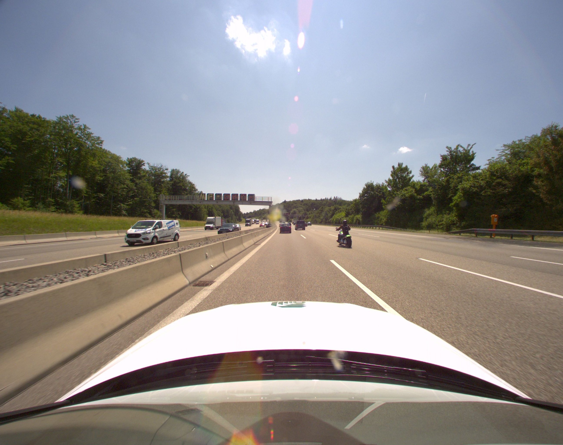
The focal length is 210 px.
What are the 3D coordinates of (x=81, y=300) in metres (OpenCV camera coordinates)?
(-2.62, 1.01, 2.71)

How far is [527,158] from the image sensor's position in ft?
74.8

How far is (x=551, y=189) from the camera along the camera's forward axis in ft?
61.2

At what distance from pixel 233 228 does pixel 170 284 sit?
76.6ft

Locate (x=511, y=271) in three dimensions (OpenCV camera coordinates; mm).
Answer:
(6512, 1430, 6077)

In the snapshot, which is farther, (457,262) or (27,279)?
(457,262)

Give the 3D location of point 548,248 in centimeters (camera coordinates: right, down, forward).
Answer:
(1294, 133, 1034)

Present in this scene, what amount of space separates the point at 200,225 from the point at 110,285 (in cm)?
7336

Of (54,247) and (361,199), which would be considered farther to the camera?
(361,199)

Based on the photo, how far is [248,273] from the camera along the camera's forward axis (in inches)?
252

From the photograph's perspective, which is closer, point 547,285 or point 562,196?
point 547,285

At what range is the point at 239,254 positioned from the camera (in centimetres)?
1039

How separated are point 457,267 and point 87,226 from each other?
42067 millimetres

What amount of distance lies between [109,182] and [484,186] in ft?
315

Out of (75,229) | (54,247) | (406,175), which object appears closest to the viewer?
(54,247)

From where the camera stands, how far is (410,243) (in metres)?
13.7

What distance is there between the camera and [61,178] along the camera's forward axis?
185ft

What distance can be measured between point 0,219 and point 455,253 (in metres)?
41.0

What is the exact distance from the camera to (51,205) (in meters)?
53.2

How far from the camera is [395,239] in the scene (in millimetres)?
17013

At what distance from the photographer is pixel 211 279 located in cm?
580

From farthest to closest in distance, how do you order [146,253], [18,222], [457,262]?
1. [18,222]
2. [457,262]
3. [146,253]

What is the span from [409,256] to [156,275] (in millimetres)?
9154
